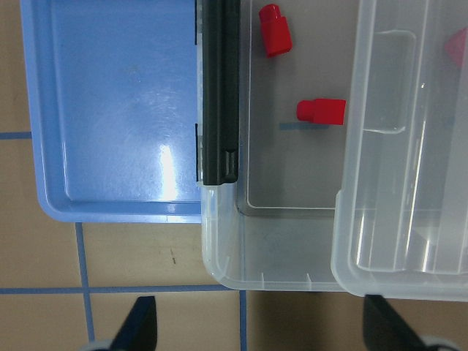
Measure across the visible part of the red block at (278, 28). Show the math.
Actual size: about 3.3 cm
Edge pixels: (262, 32), (288, 26)
Apparent size = sqrt((288 - 262)^2 + (32 - 26)^2) = 27 px
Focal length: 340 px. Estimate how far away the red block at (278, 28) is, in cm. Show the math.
Distance = focal length * actual size / apparent size = 340 * 3.3 / 27 = 41.6 cm
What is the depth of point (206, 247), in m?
0.323
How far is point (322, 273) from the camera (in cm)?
34.9
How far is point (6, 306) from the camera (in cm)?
52.5
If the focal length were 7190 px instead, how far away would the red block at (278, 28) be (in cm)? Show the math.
Distance = focal length * actual size / apparent size = 7190 * 3.3 / 27 = 878.8 cm
